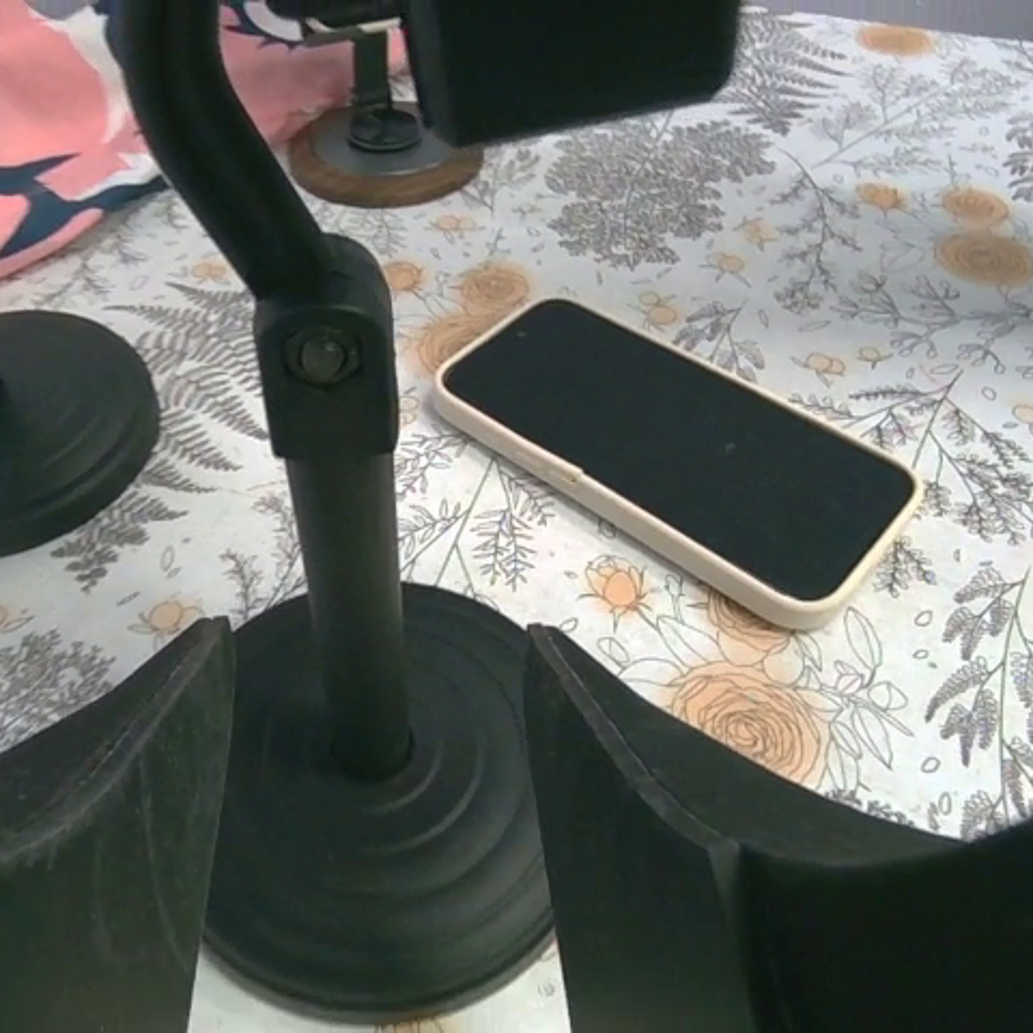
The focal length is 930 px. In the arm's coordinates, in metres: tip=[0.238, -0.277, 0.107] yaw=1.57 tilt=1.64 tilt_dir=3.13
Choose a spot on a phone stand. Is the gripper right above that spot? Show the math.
Phone stand: pixel (375, 892)
Where the gripper would land: (397, 856)
Error right in the picture ≈ -0.005 m
Error up in the picture ≈ -0.008 m
Picture right, in the arm's axes = (cos(yaw), sin(yaw)) = (cos(1.57), sin(1.57)) = (0.001, 1.000)
Picture up, in the arm's axes = (-sin(yaw), cos(yaw)) = (-1.000, 0.001)
Move = error right · picture right + error up · picture up = -0.005 · (0.001, 1.000) + (-0.008) · (-1.000, 0.001) = (0.008, -0.005) m
Target = tip + move = (0.238, -0.277) + (0.008, -0.005) = (0.246, -0.282) m
Distance to move = √(0.008² + (-0.005)²) = 0.009 m
Lined up (within 0.02 m)? 0.009 < 0.02, so yes
